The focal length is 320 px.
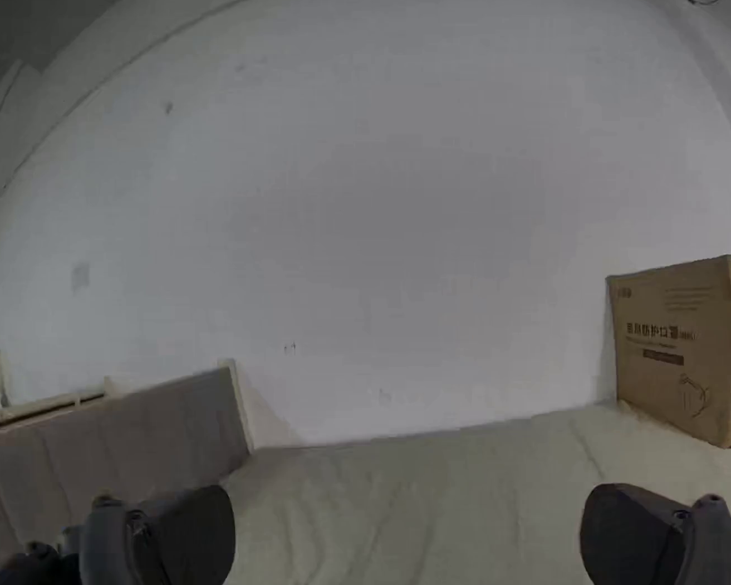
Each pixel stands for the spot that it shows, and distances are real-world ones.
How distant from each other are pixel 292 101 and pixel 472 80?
0.774 m

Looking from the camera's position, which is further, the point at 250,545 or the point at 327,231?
the point at 327,231

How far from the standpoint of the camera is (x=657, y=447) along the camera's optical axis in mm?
500

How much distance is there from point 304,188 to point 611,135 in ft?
4.360

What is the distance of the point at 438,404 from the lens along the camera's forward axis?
41.50 inches

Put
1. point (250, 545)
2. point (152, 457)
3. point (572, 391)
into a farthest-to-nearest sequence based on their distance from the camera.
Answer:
1. point (572, 391)
2. point (152, 457)
3. point (250, 545)

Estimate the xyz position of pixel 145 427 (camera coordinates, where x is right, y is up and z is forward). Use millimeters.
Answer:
(-592, -322, 659)

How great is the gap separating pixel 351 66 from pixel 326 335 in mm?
1196

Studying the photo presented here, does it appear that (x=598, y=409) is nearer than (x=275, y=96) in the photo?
Yes

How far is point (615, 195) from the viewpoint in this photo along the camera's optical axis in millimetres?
992

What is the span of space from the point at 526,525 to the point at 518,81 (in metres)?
1.571

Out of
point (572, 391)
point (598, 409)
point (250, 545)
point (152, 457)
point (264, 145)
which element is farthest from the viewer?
point (264, 145)

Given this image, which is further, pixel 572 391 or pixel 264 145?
pixel 264 145

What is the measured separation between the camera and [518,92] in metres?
1.093

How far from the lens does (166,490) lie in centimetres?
63.9

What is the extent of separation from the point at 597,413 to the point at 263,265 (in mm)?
1349

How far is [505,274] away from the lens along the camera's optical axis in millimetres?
1052

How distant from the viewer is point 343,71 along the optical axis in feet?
4.051

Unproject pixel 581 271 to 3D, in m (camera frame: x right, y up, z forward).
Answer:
(0.798, 0.107, 1.002)

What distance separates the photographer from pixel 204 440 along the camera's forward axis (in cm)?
87.0

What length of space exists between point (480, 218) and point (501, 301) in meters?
0.309

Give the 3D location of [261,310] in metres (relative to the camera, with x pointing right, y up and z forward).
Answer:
(-0.405, -0.062, 1.195)

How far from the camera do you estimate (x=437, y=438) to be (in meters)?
0.958
